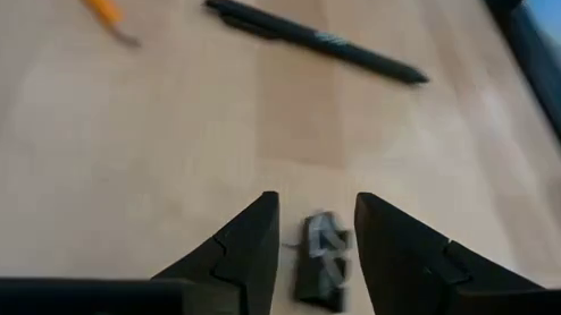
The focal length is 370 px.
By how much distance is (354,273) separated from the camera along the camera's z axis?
0.15 meters

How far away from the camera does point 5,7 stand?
0.490 ft

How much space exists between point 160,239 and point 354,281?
76mm

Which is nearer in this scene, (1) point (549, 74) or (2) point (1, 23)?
(2) point (1, 23)

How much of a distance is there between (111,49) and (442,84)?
0.20m

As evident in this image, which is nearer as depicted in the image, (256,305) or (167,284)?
(167,284)

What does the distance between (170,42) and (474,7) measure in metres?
0.30

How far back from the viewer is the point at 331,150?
17.8 centimetres

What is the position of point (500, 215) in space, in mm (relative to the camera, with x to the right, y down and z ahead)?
(119, 32, 200)

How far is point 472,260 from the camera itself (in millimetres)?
67

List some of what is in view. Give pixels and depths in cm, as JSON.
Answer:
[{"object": "small black binder clip", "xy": [320, 263], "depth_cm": 13.4}, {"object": "pen", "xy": [315, 40], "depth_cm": 20.8}]

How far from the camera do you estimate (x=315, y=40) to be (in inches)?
8.19

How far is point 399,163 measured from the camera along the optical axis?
19.1 cm

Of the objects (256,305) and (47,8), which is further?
(47,8)

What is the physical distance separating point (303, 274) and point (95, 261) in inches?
2.77

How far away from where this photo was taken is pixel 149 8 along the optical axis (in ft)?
0.59

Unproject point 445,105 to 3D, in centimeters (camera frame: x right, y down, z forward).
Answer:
(10.6, -3.3, 23.6)

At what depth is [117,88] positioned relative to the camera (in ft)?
0.49
